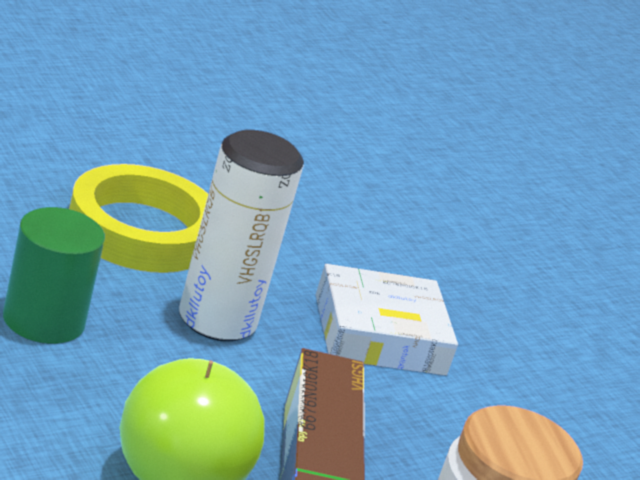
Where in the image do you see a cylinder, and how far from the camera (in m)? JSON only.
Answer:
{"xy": [53, 275], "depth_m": 0.989}

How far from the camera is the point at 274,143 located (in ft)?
3.373

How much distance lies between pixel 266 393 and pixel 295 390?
4.7 cm

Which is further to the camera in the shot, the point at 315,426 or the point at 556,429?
the point at 315,426

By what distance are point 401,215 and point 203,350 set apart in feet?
0.922

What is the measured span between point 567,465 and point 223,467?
18.9cm

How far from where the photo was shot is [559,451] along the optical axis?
828 mm

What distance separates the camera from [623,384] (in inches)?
45.25

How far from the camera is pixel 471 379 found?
110.5cm

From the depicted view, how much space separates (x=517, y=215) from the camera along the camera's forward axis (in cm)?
133.1

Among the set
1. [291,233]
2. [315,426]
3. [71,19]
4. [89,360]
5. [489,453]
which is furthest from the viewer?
[71,19]

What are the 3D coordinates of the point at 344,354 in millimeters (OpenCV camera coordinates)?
(16, 76, 1080)

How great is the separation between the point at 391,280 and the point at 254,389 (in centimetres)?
15.4

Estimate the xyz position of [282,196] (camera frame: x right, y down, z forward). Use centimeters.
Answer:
(-2.3, -2.7, 101.4)

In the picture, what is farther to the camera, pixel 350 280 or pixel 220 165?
pixel 350 280

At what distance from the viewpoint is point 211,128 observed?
1.323m

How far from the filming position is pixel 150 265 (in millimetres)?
1113

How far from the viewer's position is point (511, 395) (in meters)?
1.100
